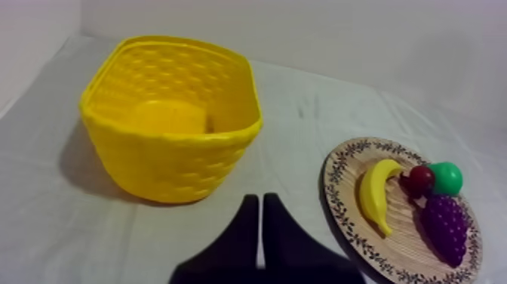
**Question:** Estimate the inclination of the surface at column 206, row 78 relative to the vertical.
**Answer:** 9 degrees.

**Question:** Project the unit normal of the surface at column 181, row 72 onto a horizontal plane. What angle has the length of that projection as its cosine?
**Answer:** 6 degrees.

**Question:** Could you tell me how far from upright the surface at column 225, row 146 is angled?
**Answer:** 9 degrees.

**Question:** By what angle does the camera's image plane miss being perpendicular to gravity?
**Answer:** 52 degrees.

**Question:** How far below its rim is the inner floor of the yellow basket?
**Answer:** 11.2 cm.

